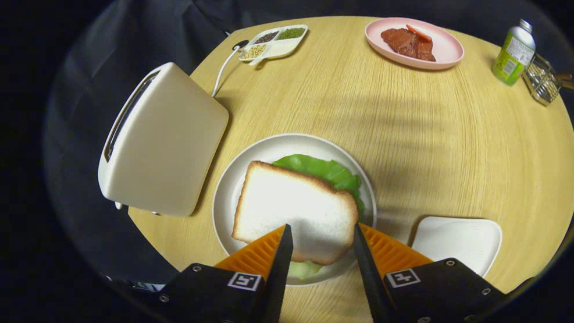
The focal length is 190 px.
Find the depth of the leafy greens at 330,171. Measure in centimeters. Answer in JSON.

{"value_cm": 21}

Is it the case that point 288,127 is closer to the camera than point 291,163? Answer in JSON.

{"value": false}

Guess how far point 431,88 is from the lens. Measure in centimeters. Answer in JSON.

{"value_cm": 21}

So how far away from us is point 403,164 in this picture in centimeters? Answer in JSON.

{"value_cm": 20}

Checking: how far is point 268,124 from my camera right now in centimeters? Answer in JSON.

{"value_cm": 30}

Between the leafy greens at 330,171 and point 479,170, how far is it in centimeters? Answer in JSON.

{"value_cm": 20}

